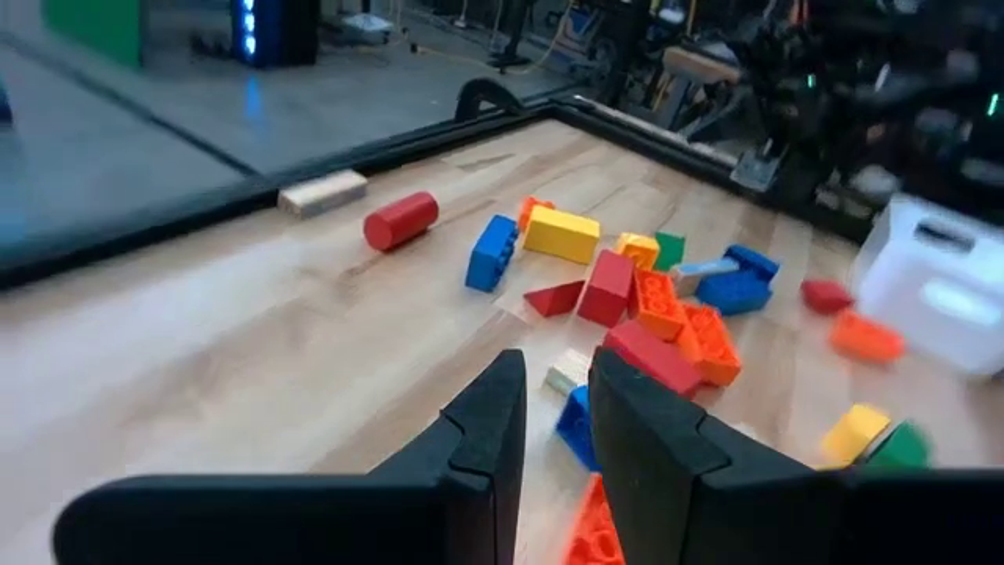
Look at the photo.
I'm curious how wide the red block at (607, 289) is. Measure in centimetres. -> I'd say 3.2 centimeters.
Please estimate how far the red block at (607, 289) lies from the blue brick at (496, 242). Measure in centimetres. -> About 8.9 centimeters, straight-line.
